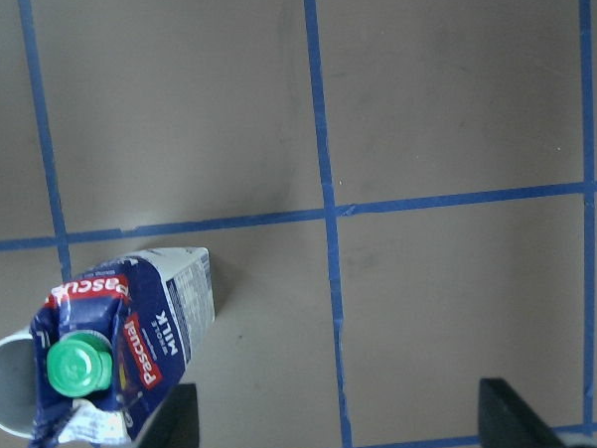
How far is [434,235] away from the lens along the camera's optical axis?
0.421 m

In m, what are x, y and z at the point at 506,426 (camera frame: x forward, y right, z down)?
(0.125, 0.057, 0.055)

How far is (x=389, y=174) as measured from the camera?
0.414m

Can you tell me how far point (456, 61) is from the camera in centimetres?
40.1

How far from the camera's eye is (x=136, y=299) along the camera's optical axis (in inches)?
10.74

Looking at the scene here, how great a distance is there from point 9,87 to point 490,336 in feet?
1.602

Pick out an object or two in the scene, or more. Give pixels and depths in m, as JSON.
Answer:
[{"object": "milk", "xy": [121, 345], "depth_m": 0.248}]

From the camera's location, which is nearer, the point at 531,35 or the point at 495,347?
the point at 531,35

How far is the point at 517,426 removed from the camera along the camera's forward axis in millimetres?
119

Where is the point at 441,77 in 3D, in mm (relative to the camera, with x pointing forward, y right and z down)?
(403, 125, -128)

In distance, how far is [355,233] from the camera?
0.421 m

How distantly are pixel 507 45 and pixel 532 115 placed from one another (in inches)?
2.58

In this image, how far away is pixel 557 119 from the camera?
0.408m

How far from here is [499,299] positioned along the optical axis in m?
0.430

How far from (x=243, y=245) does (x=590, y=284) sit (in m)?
0.325

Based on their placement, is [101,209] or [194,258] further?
[101,209]

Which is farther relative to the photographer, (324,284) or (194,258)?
(324,284)

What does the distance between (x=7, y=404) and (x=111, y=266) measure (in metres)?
0.176
